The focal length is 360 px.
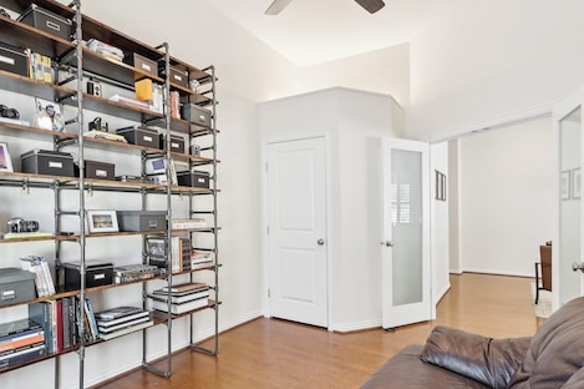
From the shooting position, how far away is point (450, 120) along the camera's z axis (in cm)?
414

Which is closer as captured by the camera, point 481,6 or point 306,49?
point 481,6

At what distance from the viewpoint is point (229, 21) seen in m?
4.03

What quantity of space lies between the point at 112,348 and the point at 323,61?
14.4 ft

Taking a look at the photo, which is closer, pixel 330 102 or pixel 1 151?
pixel 1 151

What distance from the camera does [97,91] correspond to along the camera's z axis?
245cm

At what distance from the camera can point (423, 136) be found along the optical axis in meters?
4.47

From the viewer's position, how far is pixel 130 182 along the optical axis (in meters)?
2.50

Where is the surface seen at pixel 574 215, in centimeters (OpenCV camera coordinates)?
(200, 15, 267)

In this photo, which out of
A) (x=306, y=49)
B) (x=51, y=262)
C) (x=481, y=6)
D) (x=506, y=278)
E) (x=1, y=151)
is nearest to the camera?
(x=1, y=151)

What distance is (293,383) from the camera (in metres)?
2.62

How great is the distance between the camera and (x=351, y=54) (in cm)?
504

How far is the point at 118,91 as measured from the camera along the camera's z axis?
2.86m

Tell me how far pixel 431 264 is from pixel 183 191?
2.91 m

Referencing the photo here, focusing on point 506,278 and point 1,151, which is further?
point 506,278

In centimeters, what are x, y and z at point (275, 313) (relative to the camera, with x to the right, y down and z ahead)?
(-20, 140, 418)

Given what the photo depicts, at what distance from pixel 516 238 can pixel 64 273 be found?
7.45 metres

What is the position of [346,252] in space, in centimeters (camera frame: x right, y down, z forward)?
(58, 62, 387)

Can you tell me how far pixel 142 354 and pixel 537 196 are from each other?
7108 millimetres

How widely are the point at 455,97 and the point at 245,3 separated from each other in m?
2.44

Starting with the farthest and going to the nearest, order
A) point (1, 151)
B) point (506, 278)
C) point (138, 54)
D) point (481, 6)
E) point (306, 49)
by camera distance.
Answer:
point (506, 278), point (306, 49), point (481, 6), point (138, 54), point (1, 151)

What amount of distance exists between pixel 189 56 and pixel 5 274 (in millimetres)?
2452

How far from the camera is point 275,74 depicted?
4785 mm
